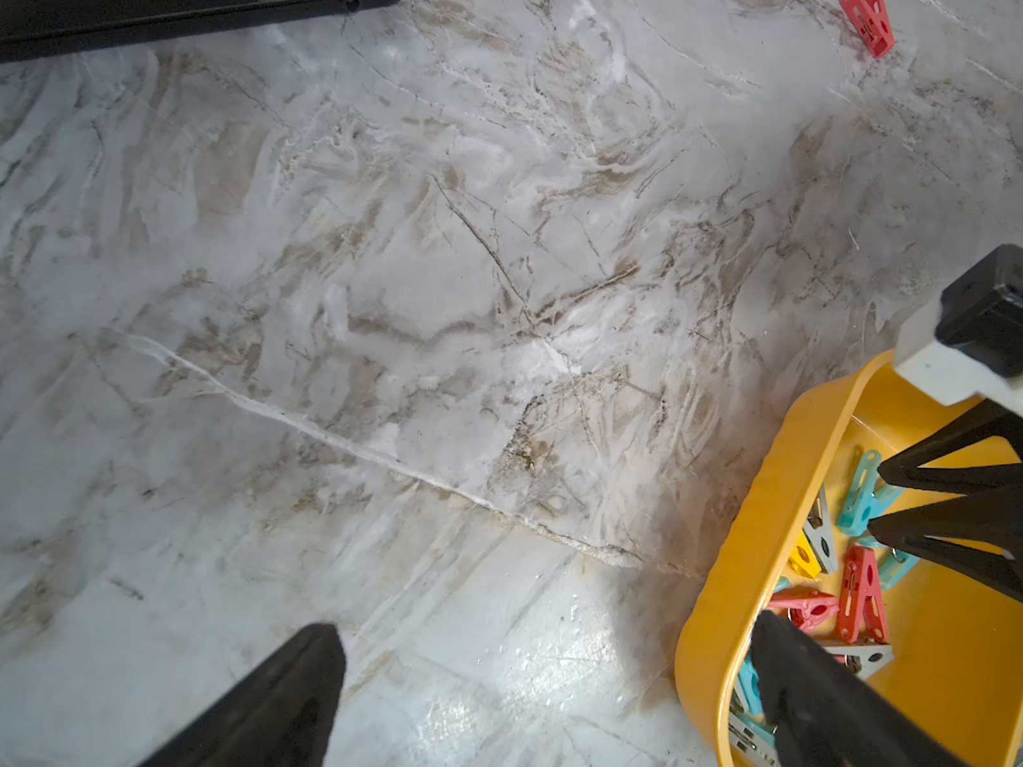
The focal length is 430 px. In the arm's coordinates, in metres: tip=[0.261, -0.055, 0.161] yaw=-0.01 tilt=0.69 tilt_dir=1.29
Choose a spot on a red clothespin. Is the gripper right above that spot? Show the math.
Red clothespin: pixel (864, 611)
Going straight down, the gripper lands at: (491, 547)
Gap right in the image ≈ 0.243 m
Gap up in the image ≈ -0.046 m
Image right, in the arm's axes = (cos(yaw), sin(yaw)) = (cos(-0.01), sin(-0.01)) = (1.000, -0.010)
Image up, in the arm's axes = (-sin(yaw), cos(yaw)) = (0.010, 1.000)
Move = gap right × image right + gap up × image up = 0.243 × (1.000, -0.010) + (-0.046) × (0.010, 1.000) = (0.243, -0.048) m
Goal = tip + move = (0.261, -0.055) + (0.243, -0.048) = (0.504, -0.103) m
Length of the move = √(0.243² + (-0.048)²) = 0.248 m
Lined up (within 0.02 m)? 0.248 ≥ 0.02, so no
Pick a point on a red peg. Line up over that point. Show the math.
Red peg: pixel (817, 605)
Going straight down, the gripper lands at: (491, 547)
Gap right in the image ≈ 0.196 m
Gap up in the image ≈ -0.037 m
Image right, in the arm's axes = (cos(yaw), sin(yaw)) = (cos(-0.01), sin(-0.01)) = (1.000, -0.010)
Image up, in the arm's axes = (-sin(yaw), cos(yaw)) = (0.010, 1.000)
Move = gap right × image right + gap up × image up = 0.196 × (1.000, -0.010) + (-0.037) × (0.010, 1.000) = (0.196, -0.039) m
Goal = tip + move = (0.261, -0.055) + (0.196, -0.039) = (0.457, -0.094) m
Length of the move = √(0.196² + (-0.039)²) = 0.200 m
Lined up to begin with (within 0.02 m)? 0.200 ≥ 0.02, so no
